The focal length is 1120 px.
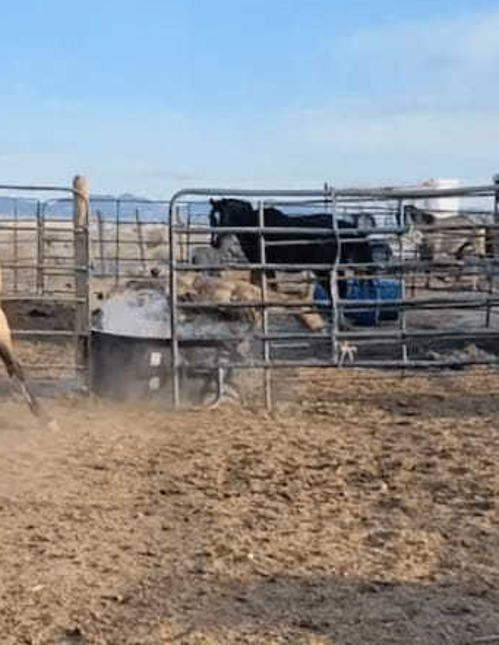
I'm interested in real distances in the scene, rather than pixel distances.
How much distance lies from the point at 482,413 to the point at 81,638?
476 centimetres

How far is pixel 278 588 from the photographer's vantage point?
12.7 ft

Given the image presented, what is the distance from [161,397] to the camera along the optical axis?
8037mm

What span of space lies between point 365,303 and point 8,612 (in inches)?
196

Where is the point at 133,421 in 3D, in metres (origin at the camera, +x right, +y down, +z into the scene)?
(-0.77, 0.66, 7.38)

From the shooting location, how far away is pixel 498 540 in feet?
14.8

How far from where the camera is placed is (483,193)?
8.73 metres

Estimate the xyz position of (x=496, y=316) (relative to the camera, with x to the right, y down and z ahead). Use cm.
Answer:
(318, -7, 1456)

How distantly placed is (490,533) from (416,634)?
1259 mm

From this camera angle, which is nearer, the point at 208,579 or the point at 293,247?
the point at 208,579

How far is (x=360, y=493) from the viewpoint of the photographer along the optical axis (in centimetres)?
534

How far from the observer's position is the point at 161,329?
29.1 feet

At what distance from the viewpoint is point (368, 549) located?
14.4ft

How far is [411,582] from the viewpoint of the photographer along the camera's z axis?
3.97 meters

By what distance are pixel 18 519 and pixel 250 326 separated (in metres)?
3.98

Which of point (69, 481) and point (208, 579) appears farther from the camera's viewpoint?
point (69, 481)

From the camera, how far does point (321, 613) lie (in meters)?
3.62

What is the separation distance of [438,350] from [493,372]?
111 inches

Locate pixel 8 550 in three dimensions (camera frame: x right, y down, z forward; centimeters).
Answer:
(-94, 89, 430)

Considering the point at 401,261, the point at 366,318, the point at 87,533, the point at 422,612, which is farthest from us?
the point at 366,318

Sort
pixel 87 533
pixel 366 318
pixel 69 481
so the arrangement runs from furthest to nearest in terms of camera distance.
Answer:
pixel 366 318
pixel 69 481
pixel 87 533

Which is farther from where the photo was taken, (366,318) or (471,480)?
(366,318)

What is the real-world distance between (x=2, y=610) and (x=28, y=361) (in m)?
7.05
